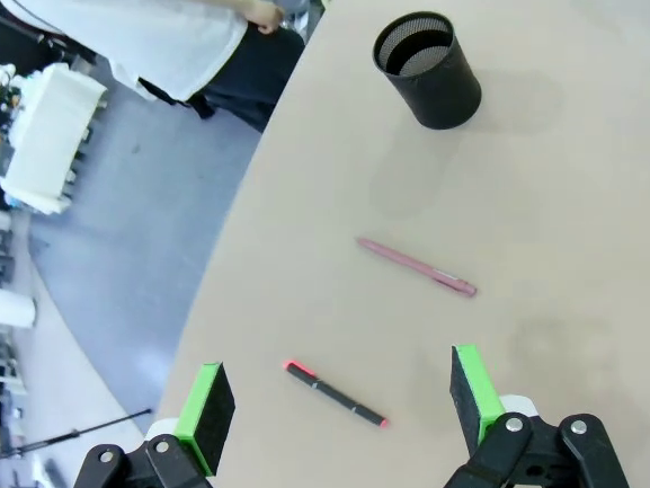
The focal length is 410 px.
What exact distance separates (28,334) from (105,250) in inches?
80.14

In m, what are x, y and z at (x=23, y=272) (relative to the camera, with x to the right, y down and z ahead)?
(-3.698, 0.323, 4.041)

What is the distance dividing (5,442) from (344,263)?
17.817 feet

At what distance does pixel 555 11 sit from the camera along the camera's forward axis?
36.9cm

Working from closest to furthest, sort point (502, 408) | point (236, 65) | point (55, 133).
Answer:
point (502, 408), point (236, 65), point (55, 133)

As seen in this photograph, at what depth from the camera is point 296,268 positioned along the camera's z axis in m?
0.48

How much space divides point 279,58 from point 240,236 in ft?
2.13

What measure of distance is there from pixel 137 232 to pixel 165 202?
1.035 feet

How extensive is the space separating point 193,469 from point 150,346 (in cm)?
233.3

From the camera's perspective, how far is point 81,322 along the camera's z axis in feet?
8.96

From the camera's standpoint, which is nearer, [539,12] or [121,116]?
[539,12]

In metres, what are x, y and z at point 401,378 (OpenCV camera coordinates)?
(0.074, 0.131, 0.380)

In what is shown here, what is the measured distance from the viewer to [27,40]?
4.20 m

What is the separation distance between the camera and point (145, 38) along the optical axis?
772 millimetres

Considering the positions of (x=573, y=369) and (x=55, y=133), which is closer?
(x=573, y=369)

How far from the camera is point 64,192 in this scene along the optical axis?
3.29m

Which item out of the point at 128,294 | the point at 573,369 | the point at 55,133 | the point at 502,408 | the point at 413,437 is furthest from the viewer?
the point at 55,133

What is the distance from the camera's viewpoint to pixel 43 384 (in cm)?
305.9

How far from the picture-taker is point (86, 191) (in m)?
3.21

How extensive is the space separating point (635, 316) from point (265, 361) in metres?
0.40

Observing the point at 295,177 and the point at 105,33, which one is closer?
the point at 295,177

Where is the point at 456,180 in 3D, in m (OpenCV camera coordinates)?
(0.133, -0.064, 0.398)

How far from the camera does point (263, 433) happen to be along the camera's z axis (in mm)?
453
